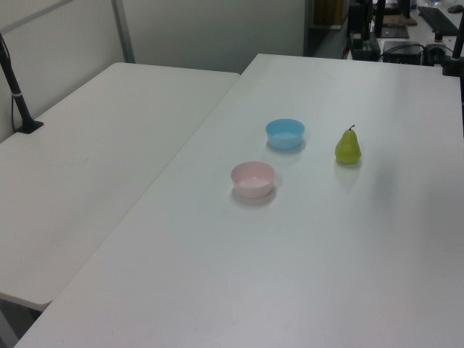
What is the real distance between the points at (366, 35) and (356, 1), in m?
0.123
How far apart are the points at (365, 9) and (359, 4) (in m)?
0.047
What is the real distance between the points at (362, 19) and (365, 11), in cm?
2.0
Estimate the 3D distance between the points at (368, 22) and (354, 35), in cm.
10.2
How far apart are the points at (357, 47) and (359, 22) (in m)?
0.062
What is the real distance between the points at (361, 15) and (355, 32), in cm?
3.7
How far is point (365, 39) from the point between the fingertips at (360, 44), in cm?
4.4
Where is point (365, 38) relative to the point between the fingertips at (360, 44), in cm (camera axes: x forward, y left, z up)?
3.1, -2.2, 2.3
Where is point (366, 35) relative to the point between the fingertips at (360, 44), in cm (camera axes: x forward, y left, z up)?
2.6, -2.2, 3.1
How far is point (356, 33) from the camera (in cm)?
101.0
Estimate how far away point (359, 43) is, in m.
1.025
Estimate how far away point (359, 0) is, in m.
0.993
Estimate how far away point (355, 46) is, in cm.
102.6
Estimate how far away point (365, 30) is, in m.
1.095
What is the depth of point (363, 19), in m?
1.007
